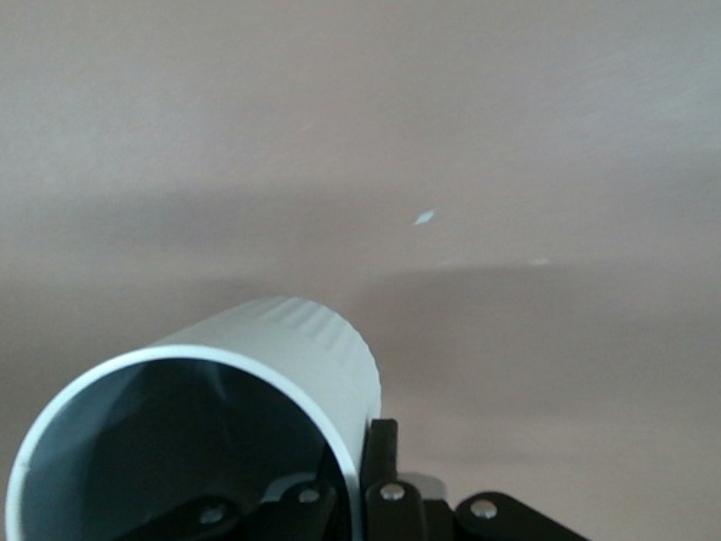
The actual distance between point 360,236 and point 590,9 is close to 15.4 cm.
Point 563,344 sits 27.9 cm from the camera.
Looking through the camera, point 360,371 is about 20.1 cm away.
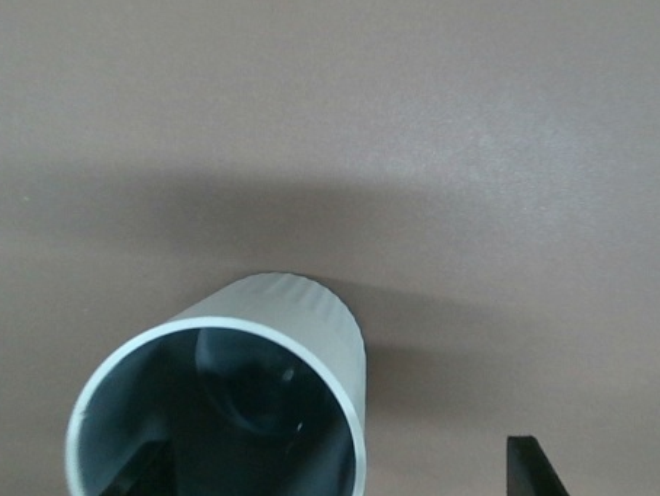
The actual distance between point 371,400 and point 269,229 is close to 8.5 cm.
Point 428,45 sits 22.1 cm from the camera.
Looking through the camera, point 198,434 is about 21.3 cm away.
